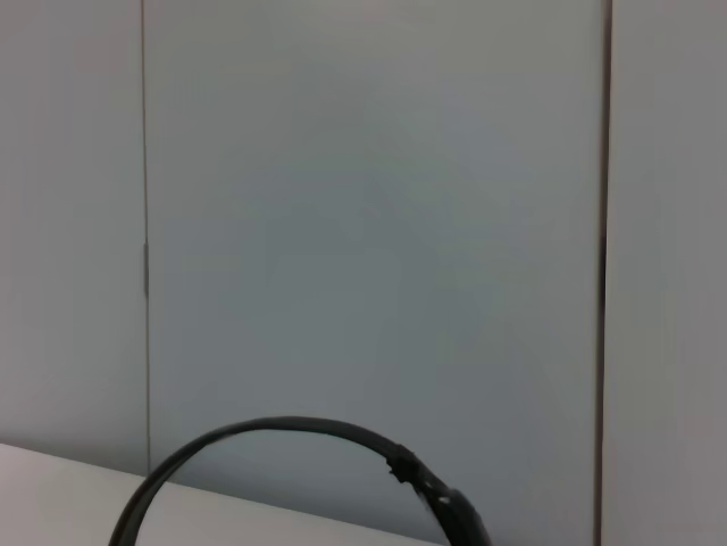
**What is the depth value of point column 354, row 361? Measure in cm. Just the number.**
50.6

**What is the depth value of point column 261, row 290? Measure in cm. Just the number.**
54.4

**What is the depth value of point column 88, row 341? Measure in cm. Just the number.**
63.9

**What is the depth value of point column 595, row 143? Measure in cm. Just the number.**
41.0

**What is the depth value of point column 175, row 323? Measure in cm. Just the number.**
59.1

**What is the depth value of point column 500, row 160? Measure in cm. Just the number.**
44.0

